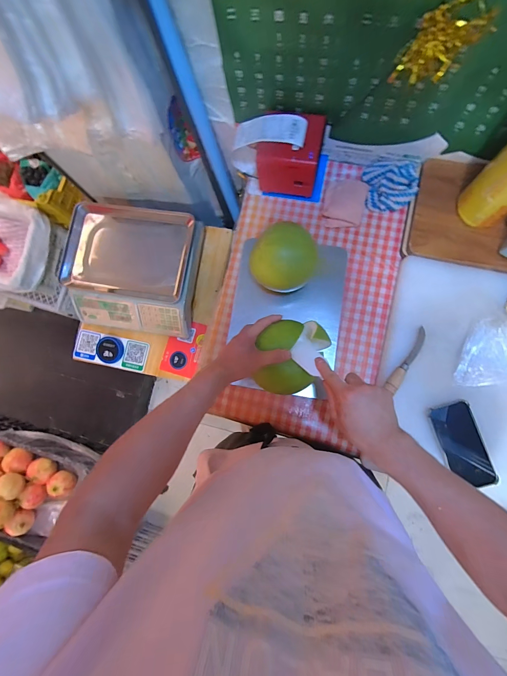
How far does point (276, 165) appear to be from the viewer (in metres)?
0.601

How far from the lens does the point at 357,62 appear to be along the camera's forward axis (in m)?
0.502

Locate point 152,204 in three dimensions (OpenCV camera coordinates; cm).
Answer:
(-31.3, -41.5, 91.5)

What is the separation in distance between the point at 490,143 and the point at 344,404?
600mm

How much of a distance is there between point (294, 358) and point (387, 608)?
0.327 metres

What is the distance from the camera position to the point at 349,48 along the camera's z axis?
48.5 centimetres

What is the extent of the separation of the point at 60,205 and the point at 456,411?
1.274m

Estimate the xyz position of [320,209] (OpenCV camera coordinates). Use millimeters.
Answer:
(154, -294, 677)

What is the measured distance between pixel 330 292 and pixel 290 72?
408 mm

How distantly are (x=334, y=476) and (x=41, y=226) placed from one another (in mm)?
1191

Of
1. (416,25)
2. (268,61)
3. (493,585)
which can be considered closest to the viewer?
(493,585)

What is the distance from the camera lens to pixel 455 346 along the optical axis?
0.577 meters

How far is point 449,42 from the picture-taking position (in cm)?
40.7

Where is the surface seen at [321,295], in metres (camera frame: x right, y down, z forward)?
(0.151, -0.093, 0.654)

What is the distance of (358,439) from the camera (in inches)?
16.05

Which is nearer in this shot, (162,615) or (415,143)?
(162,615)

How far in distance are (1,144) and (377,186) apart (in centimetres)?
76.4

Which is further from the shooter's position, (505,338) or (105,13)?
(505,338)

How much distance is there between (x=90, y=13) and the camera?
1.202 ft

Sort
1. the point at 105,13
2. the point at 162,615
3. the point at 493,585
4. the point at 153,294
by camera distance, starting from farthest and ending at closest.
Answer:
the point at 153,294
the point at 105,13
the point at 493,585
the point at 162,615

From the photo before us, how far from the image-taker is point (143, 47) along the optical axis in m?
0.515

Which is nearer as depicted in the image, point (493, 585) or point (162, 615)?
point (162, 615)

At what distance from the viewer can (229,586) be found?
227 mm
